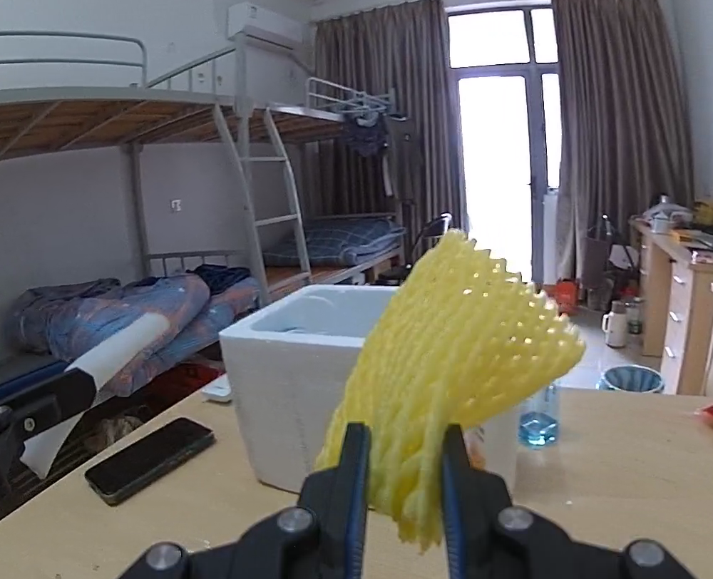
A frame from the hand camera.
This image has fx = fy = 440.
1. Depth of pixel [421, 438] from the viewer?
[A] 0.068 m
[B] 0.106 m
B
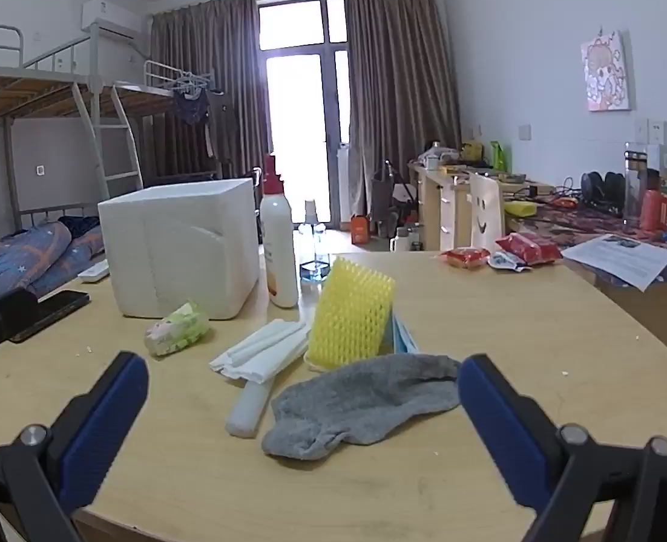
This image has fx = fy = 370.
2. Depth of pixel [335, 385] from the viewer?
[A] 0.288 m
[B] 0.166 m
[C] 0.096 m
A
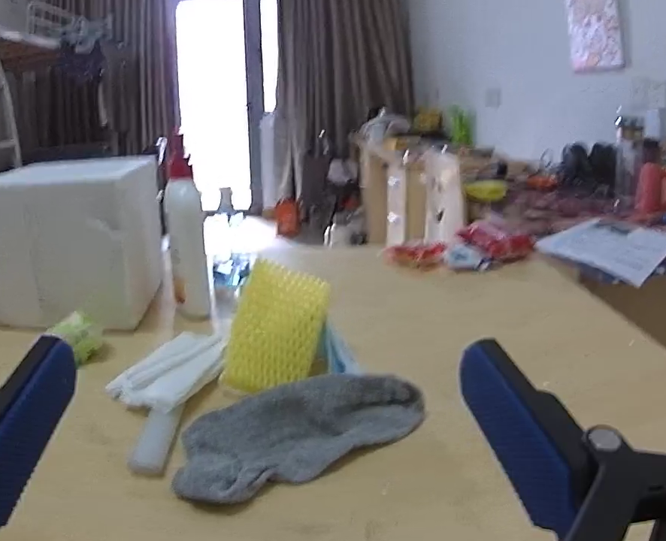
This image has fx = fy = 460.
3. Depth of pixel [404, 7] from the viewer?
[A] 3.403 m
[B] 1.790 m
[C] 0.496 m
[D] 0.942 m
A
